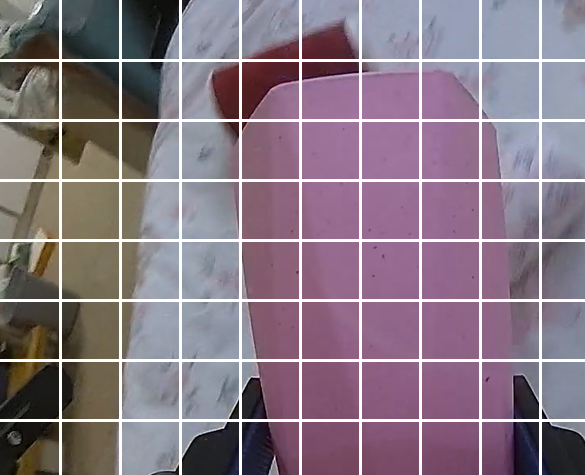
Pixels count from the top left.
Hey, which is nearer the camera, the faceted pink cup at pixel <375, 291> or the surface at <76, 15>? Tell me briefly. The faceted pink cup at pixel <375, 291>, I think.
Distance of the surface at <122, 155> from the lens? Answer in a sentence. It's about 1075mm away.
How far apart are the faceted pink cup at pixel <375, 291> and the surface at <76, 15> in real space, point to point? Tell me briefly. 610mm or so.
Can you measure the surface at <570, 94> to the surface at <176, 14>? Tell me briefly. Somewhere around 580mm.
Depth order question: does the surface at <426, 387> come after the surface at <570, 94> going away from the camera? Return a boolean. false
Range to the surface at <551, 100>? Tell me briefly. Estimated at 285mm.
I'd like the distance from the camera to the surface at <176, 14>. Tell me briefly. 669mm from the camera.
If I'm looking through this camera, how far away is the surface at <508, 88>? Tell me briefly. 311mm or so.
